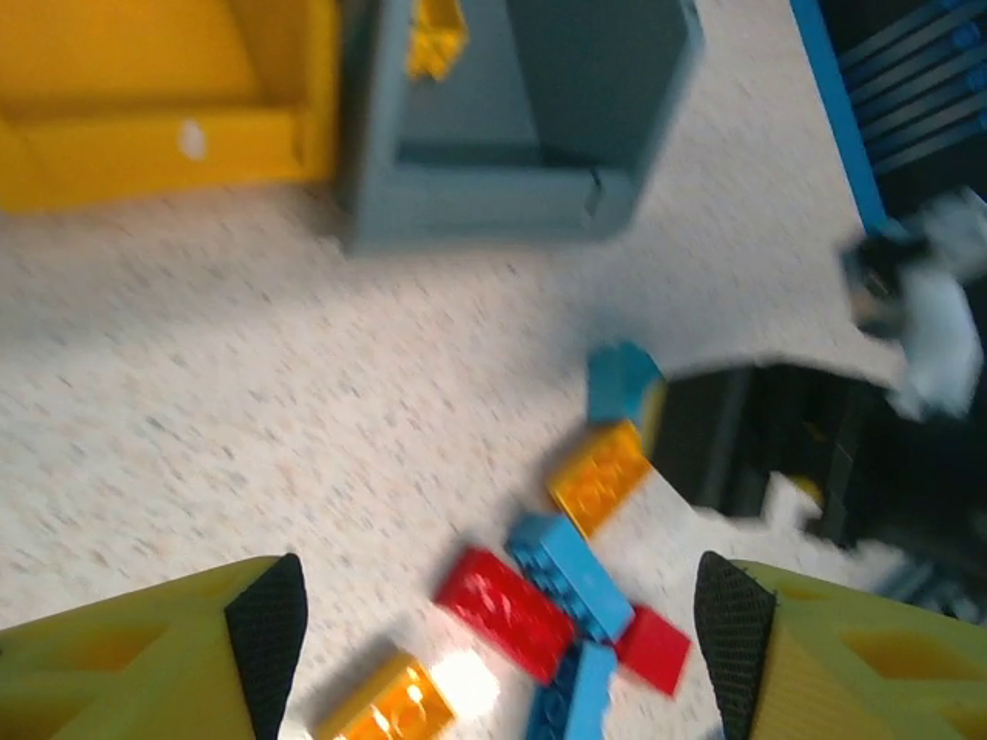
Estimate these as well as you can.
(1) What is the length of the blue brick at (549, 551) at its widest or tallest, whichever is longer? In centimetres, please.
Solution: Somewhere around 7.2 centimetres.
